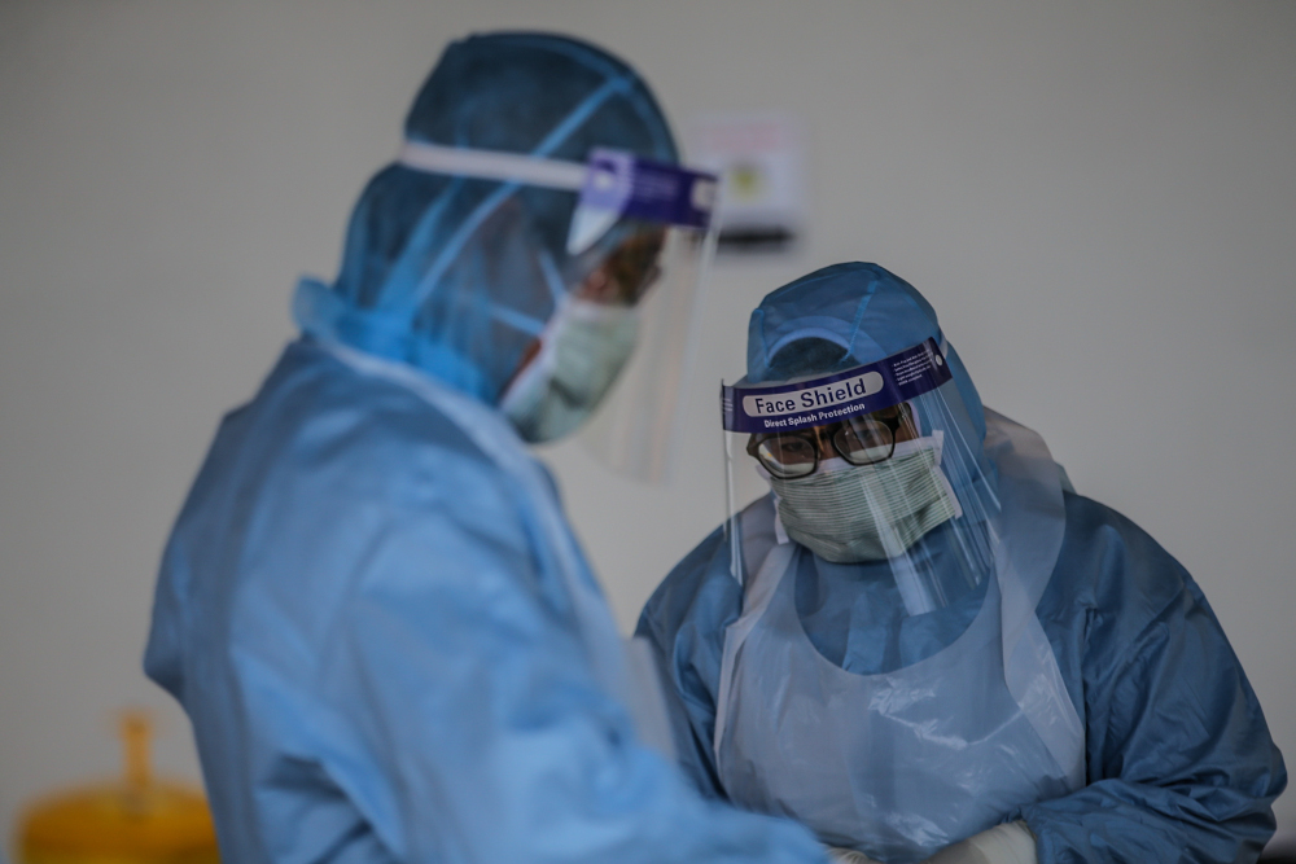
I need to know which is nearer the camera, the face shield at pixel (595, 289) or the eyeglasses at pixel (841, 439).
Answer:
the face shield
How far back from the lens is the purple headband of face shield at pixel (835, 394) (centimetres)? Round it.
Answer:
137 centimetres
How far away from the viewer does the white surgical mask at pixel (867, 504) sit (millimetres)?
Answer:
1402 millimetres
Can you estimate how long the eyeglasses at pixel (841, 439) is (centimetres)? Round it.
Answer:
14 centimetres
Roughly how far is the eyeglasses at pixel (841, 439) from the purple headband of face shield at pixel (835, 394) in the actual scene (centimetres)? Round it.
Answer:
5 centimetres
